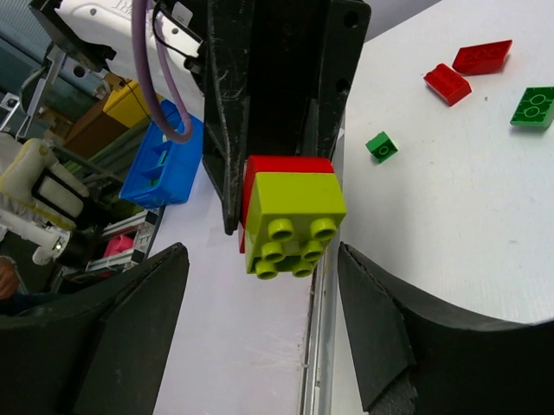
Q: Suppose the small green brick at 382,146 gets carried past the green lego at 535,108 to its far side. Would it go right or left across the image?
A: Right
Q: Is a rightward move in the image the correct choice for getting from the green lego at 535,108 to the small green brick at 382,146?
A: No
